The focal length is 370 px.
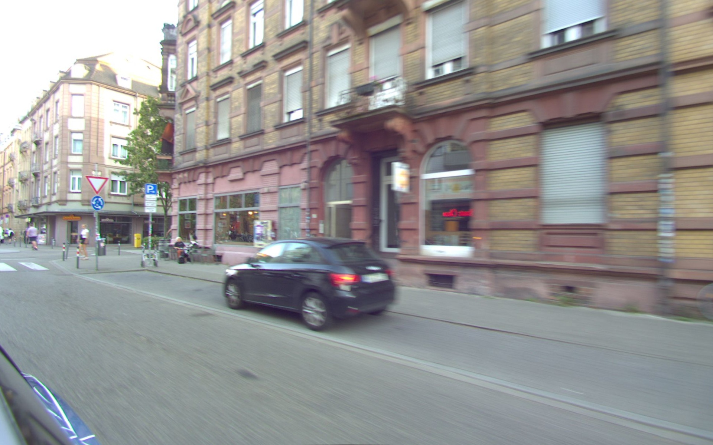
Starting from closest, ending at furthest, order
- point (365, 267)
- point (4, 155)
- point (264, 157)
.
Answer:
point (365, 267), point (264, 157), point (4, 155)

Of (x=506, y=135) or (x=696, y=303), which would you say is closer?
(x=696, y=303)

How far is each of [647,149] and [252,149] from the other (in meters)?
12.5

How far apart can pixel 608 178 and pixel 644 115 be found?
123 centimetres

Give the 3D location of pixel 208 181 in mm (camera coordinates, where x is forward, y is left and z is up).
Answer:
(17098, 6576, 1773)

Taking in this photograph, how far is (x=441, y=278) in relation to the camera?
370 inches

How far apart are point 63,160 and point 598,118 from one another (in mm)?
42381

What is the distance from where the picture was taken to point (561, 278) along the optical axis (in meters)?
7.60

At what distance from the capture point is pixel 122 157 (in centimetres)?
3782

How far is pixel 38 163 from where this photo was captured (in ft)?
139

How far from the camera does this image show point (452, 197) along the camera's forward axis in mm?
10124

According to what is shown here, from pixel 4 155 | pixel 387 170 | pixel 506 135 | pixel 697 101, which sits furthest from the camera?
pixel 4 155

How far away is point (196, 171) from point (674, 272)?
17351mm

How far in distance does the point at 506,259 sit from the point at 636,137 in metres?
3.34

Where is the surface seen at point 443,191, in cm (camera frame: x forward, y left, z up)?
(1032, -257, 80)

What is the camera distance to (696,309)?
6218mm

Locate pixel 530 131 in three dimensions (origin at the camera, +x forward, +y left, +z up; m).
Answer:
(8.16, -3.96, 1.92)

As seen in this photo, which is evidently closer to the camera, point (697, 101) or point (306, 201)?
point (697, 101)

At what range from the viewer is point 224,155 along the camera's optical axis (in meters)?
16.4

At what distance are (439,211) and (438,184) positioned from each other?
0.79 meters

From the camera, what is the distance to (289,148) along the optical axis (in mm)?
13375

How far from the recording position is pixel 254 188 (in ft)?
48.8

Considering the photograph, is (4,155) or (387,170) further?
(4,155)
